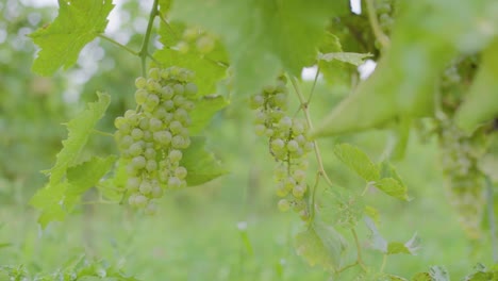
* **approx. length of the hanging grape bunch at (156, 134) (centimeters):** 16
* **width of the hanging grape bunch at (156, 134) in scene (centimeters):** 8
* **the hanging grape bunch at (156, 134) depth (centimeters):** 90
